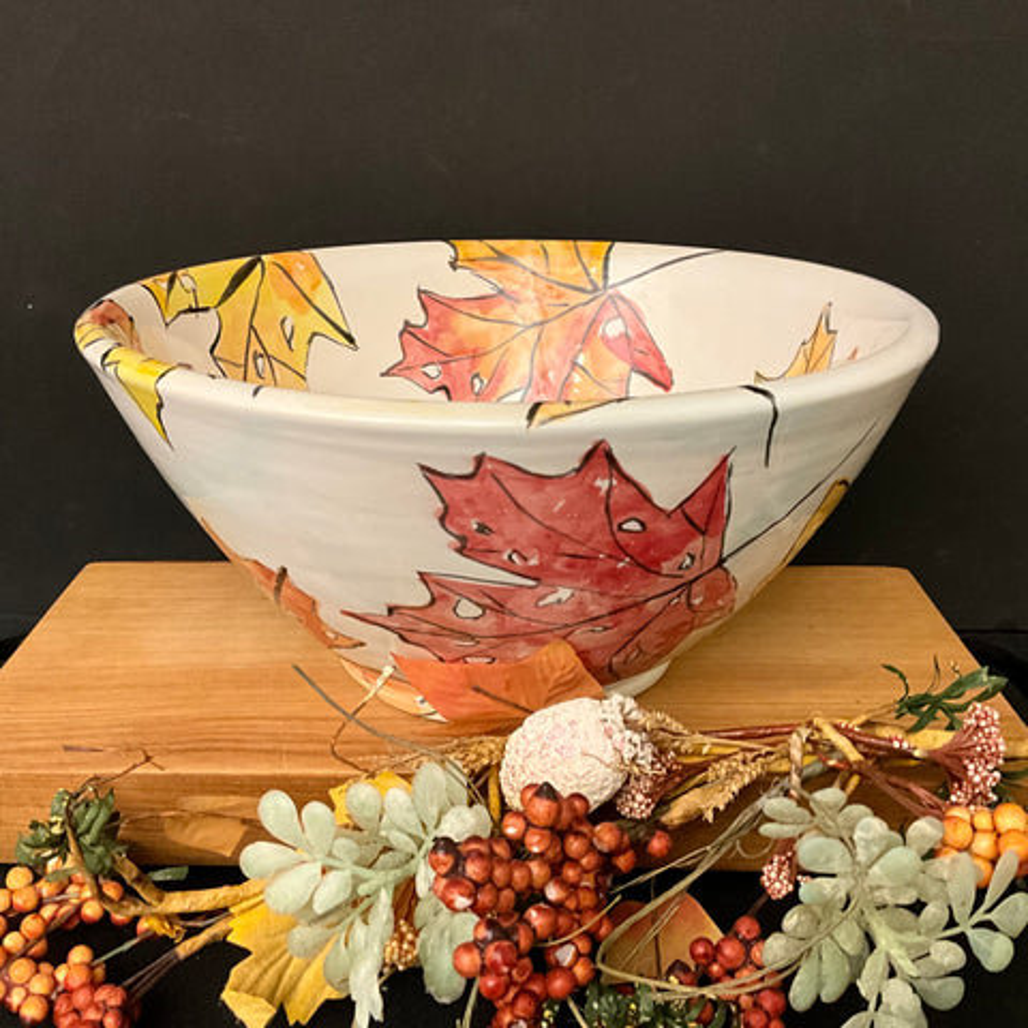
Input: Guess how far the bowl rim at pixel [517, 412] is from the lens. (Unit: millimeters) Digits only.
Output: 563
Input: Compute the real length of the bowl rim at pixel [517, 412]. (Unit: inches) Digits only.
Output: 10.6
